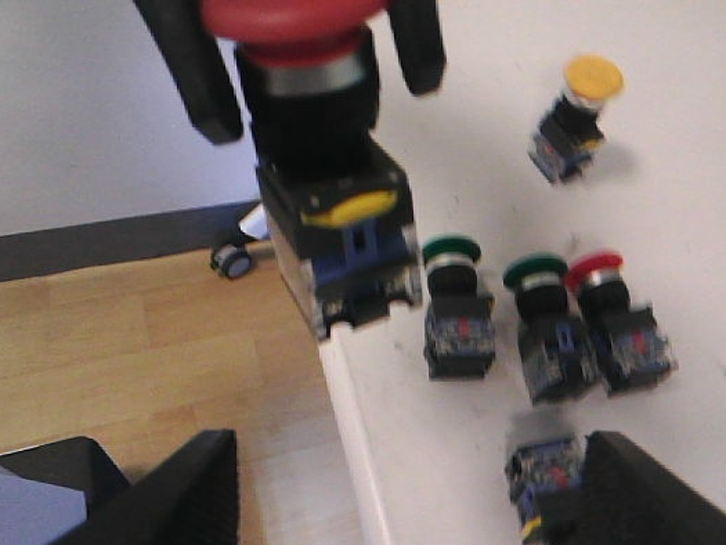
To fit around the yellow button at (593, 76), the fingers should spread 0.04 meters.
The z-distance from the camera to the red cap at (609, 259) is 0.42 meters.
